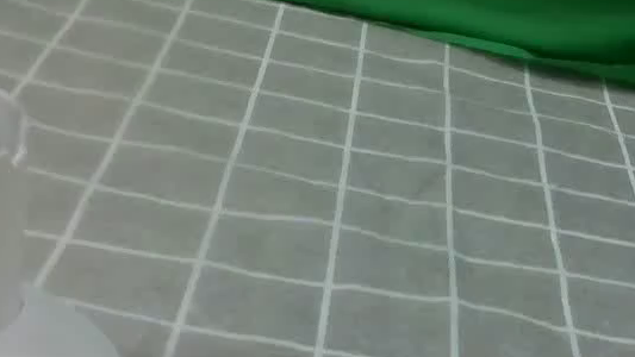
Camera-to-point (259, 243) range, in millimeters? 421
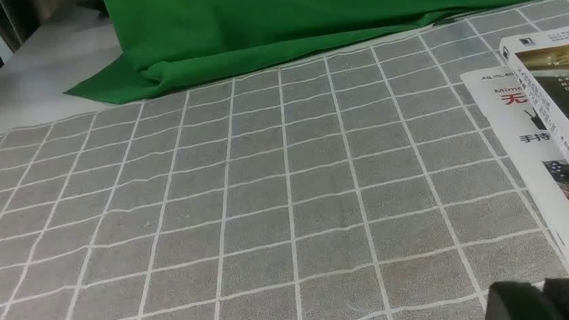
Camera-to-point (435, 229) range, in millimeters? 344
